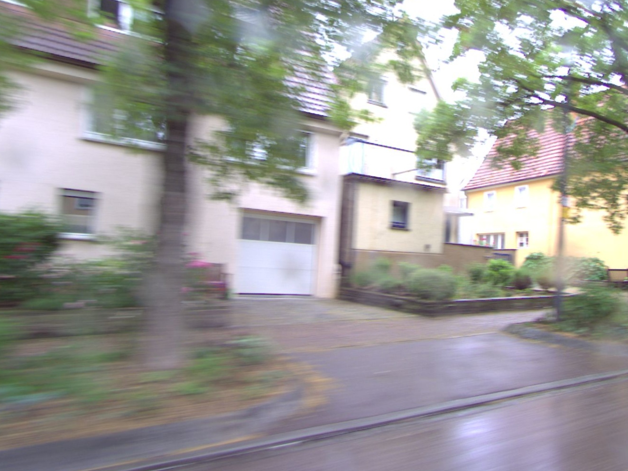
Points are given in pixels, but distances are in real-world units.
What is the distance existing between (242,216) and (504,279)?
8.52 metres

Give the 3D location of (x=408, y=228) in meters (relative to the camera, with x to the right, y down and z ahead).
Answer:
(3.08, -0.22, 15.08)

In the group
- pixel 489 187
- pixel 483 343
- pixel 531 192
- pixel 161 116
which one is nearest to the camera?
pixel 161 116

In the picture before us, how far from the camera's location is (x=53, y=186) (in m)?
10.7

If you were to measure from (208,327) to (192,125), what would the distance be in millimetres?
3966

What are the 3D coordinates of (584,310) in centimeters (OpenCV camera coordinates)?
(456, 121, 760)

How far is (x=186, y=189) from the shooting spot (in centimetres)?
496

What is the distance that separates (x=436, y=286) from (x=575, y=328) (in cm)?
353

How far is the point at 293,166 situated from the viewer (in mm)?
6043

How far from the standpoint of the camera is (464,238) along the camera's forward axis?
65.4 ft

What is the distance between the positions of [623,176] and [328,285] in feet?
27.0

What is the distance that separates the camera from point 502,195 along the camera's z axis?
27.8m

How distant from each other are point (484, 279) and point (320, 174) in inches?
228

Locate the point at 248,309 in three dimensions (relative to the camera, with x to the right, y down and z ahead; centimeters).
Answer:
(-136, 151, 989)

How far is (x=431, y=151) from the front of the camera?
12.1m

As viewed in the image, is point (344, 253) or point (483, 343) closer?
point (483, 343)

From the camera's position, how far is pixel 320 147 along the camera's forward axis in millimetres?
13739

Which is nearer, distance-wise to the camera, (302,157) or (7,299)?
(302,157)

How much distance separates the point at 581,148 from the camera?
1155 centimetres

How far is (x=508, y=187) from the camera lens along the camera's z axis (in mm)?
27299

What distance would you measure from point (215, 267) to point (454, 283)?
609 cm

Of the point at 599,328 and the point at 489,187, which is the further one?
the point at 489,187

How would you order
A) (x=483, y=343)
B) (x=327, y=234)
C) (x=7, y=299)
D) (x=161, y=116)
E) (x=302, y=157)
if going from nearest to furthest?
(x=161, y=116), (x=302, y=157), (x=483, y=343), (x=7, y=299), (x=327, y=234)
